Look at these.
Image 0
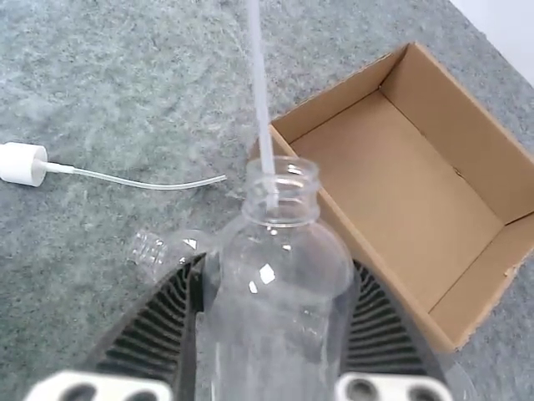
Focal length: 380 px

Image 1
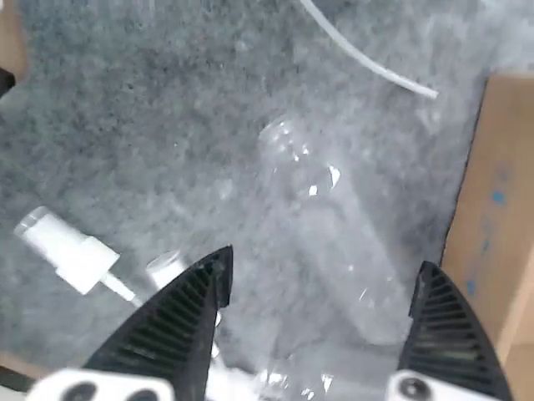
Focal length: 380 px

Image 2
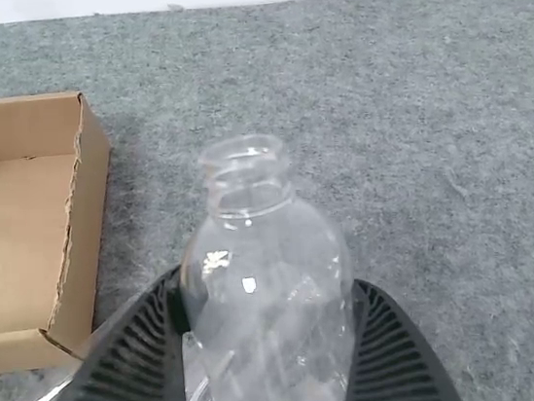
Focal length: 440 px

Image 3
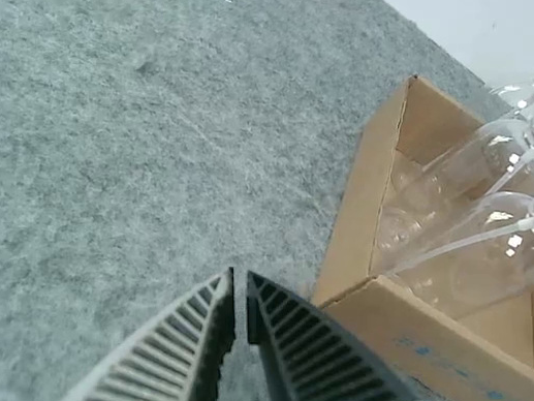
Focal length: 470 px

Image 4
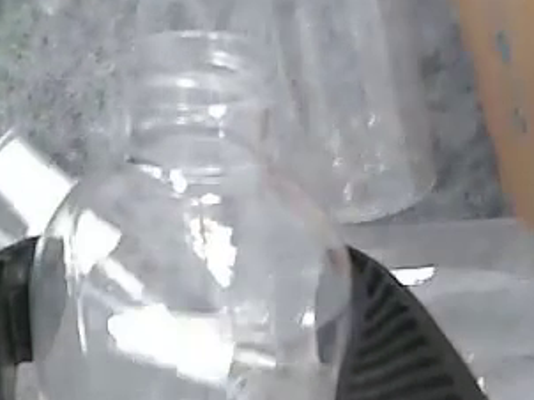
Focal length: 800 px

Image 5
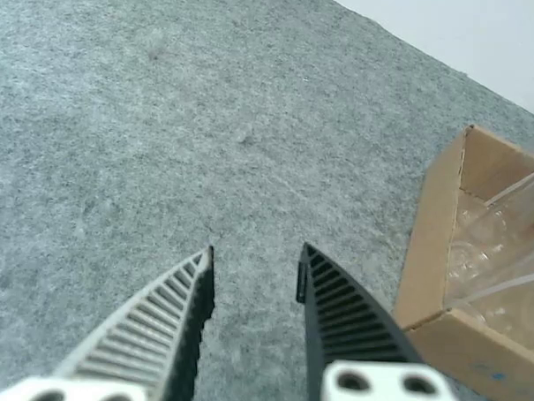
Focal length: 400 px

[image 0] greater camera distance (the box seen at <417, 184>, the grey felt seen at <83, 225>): The box
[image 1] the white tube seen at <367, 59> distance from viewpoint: 17.4 cm
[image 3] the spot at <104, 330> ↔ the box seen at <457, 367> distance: 14.8 cm
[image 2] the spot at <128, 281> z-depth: 26.4 cm
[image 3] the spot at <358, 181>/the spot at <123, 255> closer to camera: The spot at <123, 255>
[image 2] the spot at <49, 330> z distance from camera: 20.2 cm
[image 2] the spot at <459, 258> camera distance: 25.5 cm
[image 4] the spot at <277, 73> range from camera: 24.5 cm
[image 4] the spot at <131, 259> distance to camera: 12.7 cm
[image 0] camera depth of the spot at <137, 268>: 22.3 cm
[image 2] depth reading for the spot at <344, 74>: 34.1 cm
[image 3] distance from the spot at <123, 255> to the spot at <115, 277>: 0.9 cm
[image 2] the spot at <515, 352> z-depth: 22.7 cm
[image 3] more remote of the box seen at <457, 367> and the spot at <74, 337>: The box seen at <457, 367>
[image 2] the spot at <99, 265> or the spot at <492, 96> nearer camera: The spot at <99, 265>
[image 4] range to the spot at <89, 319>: 12.4 cm
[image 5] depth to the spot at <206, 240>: 26.2 cm
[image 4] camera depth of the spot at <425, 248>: 27.9 cm
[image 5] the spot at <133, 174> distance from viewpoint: 26.8 cm
